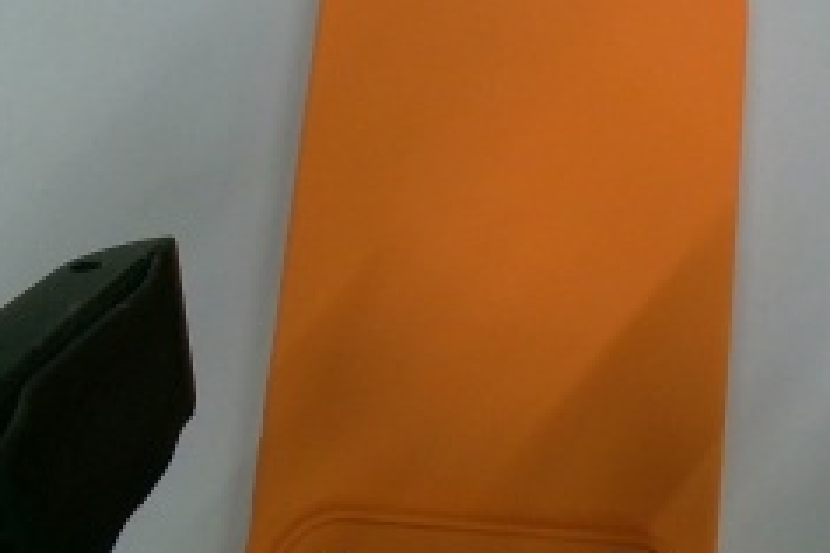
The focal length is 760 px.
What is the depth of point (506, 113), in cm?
13.0
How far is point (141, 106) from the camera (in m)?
0.137
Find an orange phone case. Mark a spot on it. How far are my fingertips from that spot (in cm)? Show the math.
Where the fingertips would meet: at (558, 320), depth ≈ 11.4 cm
Orange phone case: at (523, 201), depth ≈ 12.8 cm
Forward = object depth - fingertip depth = 12.8 - 11.4 = 1.4 cm
Right of the fingertips ≈ -0.5 cm
Down from the fingertips ≈ -1.9 cm
Total distance = √(forward² + right² + down²) = √(1.4² + (-0.5)² + (-1.9)²) = 2.4 cm
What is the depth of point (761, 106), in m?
0.146
